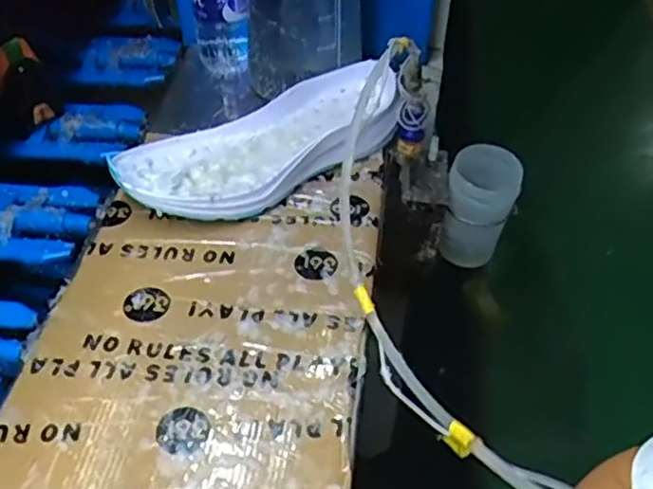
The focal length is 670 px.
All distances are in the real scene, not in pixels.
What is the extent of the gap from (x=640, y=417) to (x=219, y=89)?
1.350m

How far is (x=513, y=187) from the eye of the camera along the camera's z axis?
2.302 feet

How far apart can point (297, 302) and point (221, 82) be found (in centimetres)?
33.2

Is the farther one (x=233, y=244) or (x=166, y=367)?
(x=233, y=244)

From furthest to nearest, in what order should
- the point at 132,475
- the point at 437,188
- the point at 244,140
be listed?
the point at 437,188
the point at 244,140
the point at 132,475

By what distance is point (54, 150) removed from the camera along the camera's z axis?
70.1 centimetres

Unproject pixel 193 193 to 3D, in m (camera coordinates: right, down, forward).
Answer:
(-0.109, -0.042, 0.547)

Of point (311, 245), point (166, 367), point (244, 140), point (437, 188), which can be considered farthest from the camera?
point (437, 188)

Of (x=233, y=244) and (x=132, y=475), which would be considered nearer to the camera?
(x=132, y=475)

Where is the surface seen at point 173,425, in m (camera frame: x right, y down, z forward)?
(-0.100, 0.119, 0.436)

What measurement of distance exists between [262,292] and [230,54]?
12.84 inches

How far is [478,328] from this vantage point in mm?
1487

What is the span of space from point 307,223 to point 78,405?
23.1cm

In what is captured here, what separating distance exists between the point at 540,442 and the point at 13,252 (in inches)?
51.92

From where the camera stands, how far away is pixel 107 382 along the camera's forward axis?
0.457 m

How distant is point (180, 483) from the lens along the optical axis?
41.1 cm

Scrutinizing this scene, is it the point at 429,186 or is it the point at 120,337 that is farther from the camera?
the point at 429,186

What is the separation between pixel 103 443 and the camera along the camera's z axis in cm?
42.6

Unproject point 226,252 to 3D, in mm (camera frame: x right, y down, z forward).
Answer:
(-81, 7, 544)

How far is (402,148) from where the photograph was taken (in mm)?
647

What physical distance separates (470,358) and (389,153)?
0.982 metres

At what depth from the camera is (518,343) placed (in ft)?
5.098

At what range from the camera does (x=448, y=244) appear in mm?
766
